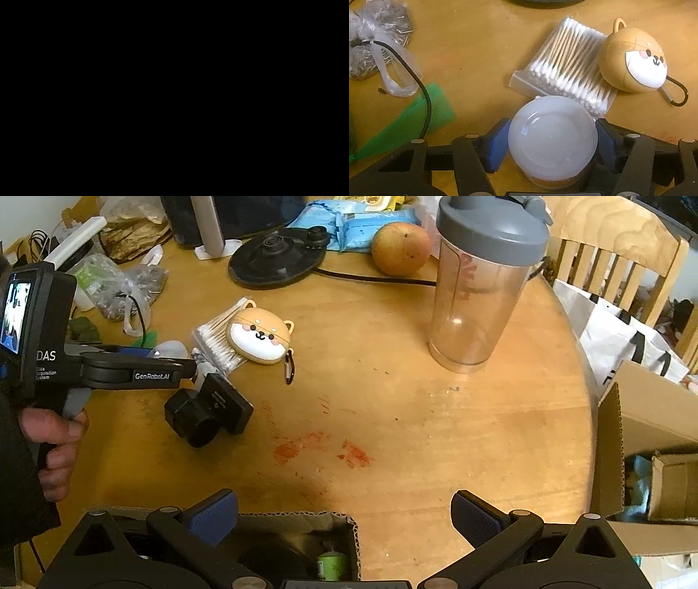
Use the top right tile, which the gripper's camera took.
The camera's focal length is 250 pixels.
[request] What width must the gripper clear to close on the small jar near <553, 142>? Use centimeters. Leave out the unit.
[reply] 5.2
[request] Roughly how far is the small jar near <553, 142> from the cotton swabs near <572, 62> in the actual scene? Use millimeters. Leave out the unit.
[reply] 97
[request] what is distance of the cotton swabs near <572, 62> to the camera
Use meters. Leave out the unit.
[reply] 0.220
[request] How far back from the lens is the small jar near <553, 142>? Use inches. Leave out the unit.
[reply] 5.4
